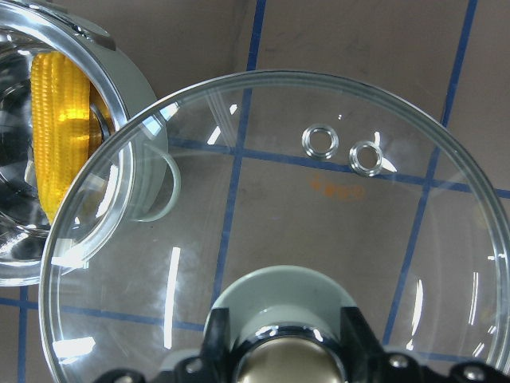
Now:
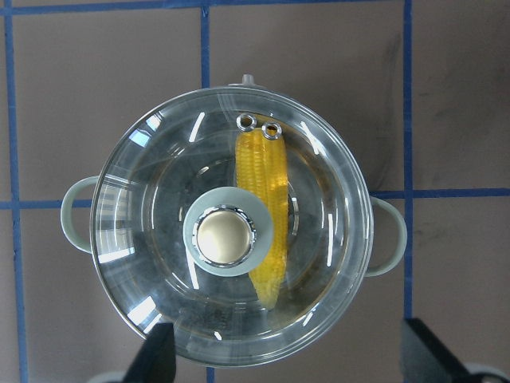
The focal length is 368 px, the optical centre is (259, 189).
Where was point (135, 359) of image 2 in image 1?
on the gripper
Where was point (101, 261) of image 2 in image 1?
out of view
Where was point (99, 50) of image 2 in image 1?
out of view
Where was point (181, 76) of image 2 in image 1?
out of view
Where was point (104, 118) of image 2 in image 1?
out of view
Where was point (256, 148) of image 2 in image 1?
[45, 73]
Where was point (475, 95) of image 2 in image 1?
[323, 61]
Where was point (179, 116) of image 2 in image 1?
out of view
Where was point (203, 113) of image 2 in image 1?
out of view
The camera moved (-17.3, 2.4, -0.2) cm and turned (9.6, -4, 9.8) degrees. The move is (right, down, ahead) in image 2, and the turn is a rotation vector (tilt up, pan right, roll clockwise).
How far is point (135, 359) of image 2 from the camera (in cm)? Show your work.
In image 1: it moves with the camera, so can't triangulate
Depth by eye ≈ 11.6 cm
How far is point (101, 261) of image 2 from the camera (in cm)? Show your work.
In image 1: out of view, so can't triangulate
Depth by eye ≈ 31.4 cm
